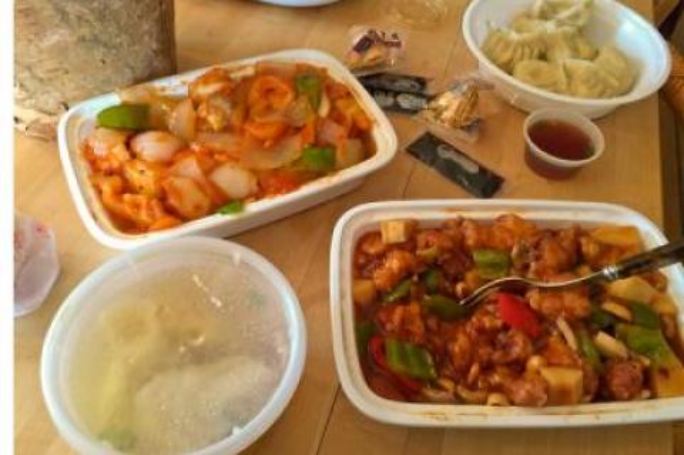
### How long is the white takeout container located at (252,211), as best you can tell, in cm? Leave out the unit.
22.7

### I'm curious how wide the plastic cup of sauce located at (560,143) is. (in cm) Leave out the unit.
5.9

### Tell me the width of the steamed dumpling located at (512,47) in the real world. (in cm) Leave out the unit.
3.3

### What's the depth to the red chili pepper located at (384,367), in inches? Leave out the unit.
24.7

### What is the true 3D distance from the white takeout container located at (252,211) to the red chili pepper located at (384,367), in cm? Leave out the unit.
13.8

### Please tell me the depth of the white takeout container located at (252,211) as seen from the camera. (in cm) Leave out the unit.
67.8

